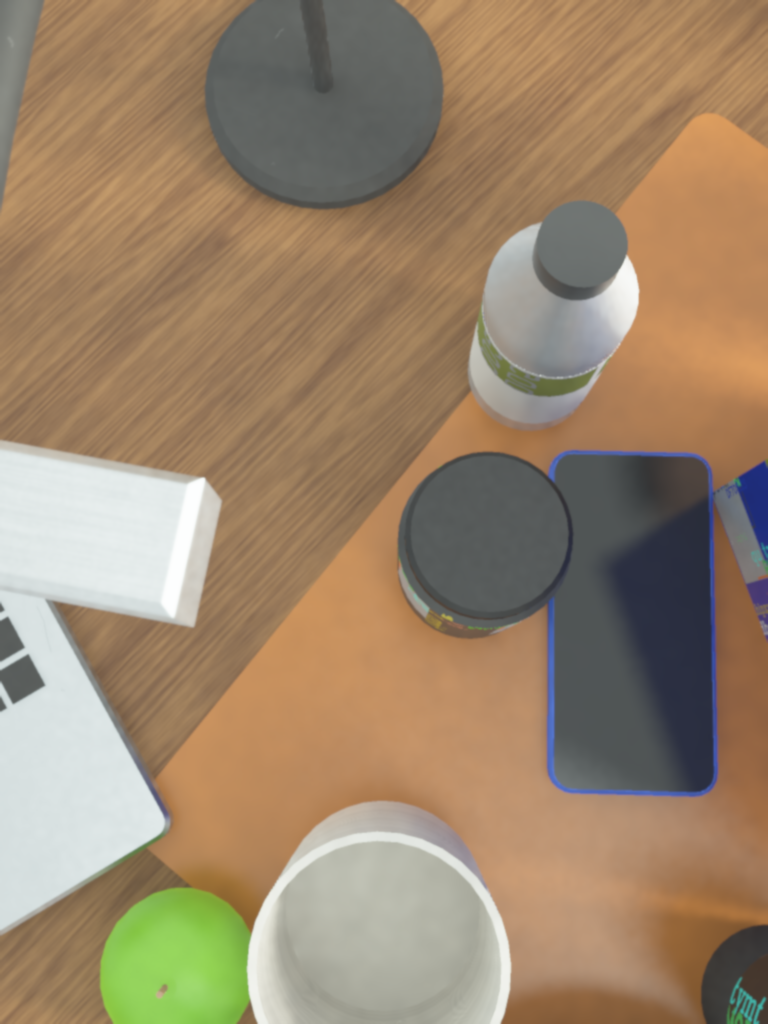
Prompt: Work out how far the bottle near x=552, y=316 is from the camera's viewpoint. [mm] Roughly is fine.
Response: 397

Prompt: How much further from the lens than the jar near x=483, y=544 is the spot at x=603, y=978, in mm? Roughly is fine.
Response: 91

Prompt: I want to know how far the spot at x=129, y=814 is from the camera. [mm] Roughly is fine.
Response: 486

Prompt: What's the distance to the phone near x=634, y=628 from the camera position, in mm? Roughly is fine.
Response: 499

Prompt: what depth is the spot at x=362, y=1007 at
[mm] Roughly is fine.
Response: 480

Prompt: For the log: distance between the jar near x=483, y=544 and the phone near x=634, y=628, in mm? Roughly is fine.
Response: 136

